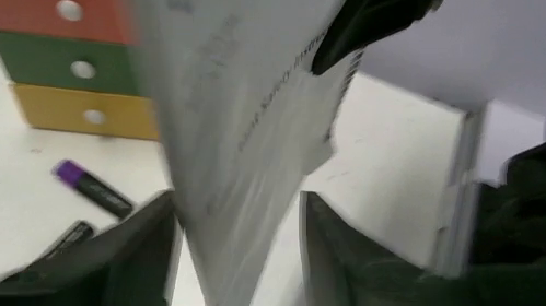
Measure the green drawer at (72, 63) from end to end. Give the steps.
Physical size: about 14.2 cm
Edge pixels: (0, 56), (130, 70)
Apparent size = sqrt((130 - 0)^2 + (70 - 56)^2) = 131 px
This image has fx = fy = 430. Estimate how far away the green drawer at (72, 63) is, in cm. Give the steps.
Depth = focal length * physical size / apparent size = 430 * 14.2 / 131 = 46.6 cm
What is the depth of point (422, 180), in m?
0.572
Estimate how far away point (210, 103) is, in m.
0.108
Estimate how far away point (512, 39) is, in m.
0.619
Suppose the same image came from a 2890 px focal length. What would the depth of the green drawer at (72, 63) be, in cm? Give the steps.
Depth = focal length * physical size / apparent size = 2890 * 14.2 / 131 = 313.3 cm
